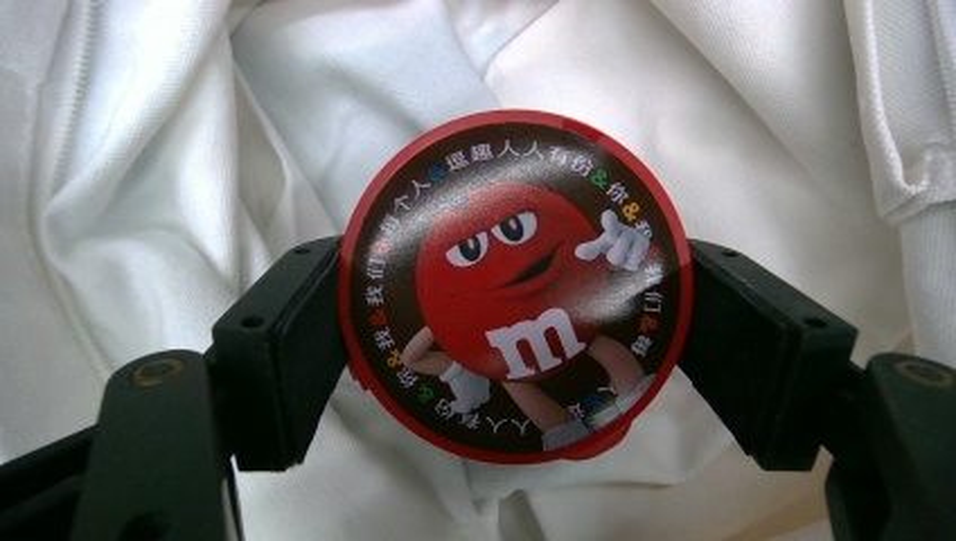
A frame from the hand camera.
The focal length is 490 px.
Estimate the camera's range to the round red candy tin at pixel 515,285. 8.9 centimetres
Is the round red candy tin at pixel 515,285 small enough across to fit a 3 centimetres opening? No
